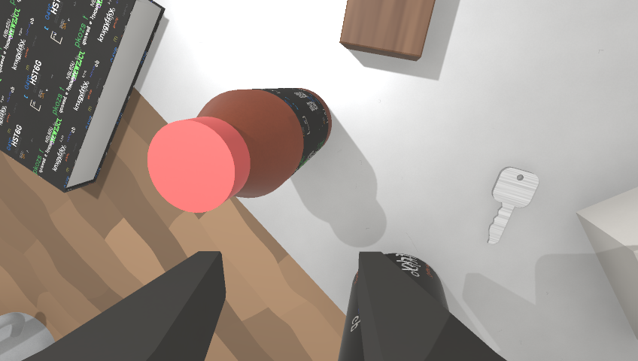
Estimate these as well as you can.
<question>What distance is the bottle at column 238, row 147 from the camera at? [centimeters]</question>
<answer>11.5</answer>
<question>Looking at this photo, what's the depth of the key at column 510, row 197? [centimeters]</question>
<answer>23.0</answer>
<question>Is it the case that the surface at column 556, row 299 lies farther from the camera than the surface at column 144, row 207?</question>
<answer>no</answer>
